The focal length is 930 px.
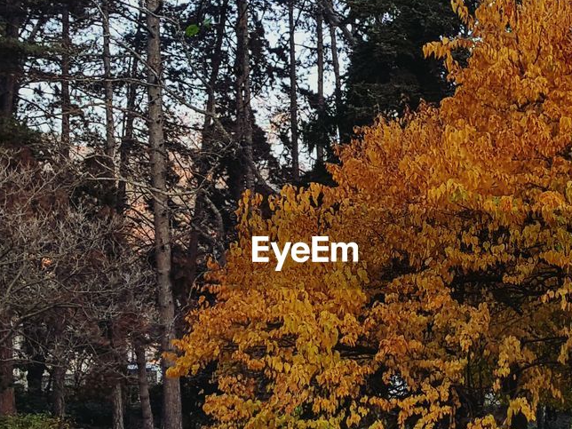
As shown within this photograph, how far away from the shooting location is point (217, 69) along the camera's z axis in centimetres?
2869

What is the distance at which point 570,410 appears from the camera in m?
16.0

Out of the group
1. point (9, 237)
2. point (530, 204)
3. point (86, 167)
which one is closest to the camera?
point (530, 204)

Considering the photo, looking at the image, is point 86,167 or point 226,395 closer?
point 226,395

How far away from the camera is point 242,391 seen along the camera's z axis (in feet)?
35.3

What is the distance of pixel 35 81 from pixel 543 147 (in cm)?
2163

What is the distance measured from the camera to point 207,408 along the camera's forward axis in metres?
10.4

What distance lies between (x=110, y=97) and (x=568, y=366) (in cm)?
2095

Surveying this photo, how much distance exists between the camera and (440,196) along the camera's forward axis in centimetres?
974

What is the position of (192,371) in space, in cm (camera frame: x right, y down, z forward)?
(-113, 191, 1145)

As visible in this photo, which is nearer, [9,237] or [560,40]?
[560,40]

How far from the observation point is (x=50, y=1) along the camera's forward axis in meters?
31.4

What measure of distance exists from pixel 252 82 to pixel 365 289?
68.7 feet

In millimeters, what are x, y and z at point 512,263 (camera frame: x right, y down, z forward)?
(2706, 581, 10883)

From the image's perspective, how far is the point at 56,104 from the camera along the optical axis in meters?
28.8

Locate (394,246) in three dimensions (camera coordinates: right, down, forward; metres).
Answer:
(1.31, 0.38, 11.10)

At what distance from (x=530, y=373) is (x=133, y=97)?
22640 mm

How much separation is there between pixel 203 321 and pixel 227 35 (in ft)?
64.8

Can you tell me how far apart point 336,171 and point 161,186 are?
972 centimetres

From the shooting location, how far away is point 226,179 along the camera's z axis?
1154 inches

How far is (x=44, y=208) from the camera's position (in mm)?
23693

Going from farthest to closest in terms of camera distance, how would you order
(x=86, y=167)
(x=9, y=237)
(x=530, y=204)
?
(x=86, y=167), (x=9, y=237), (x=530, y=204)

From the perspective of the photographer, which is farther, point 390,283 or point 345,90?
point 345,90
